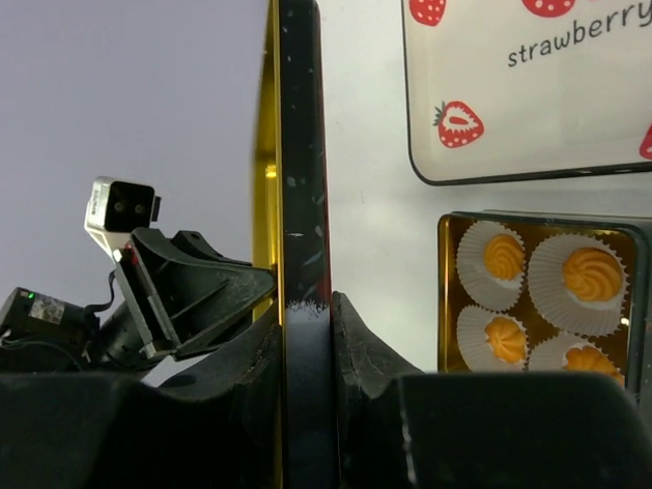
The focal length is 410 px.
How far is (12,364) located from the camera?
0.963 ft

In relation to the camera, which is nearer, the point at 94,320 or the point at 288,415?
the point at 288,415

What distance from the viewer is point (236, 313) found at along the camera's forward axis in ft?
0.877

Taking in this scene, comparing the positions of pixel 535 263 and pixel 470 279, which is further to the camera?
pixel 470 279

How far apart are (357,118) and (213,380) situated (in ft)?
1.784

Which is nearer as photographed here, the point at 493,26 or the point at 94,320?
the point at 94,320

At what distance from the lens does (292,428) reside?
0.334 ft

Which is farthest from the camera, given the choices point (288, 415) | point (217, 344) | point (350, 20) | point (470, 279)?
point (350, 20)

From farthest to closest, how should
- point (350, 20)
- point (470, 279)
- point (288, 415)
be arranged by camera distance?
point (350, 20), point (470, 279), point (288, 415)

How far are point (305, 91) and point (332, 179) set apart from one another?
543mm

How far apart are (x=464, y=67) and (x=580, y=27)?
0.112 meters

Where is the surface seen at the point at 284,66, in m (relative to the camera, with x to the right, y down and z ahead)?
(-0.012, -0.053, 0.122)

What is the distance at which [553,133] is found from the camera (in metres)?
0.324

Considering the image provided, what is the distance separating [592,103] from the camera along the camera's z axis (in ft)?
0.971

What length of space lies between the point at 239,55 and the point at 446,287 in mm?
570

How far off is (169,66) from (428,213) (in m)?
0.501

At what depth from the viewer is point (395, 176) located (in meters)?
0.514

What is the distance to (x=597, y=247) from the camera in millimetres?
287

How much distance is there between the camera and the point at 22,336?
0.291 metres

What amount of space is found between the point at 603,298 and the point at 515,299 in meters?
0.068

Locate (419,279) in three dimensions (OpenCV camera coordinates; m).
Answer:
(0.113, 0.042, 0.497)

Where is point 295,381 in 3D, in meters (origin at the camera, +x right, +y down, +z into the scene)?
(-0.008, 0.035, 0.105)

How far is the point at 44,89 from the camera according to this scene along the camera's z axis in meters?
0.603
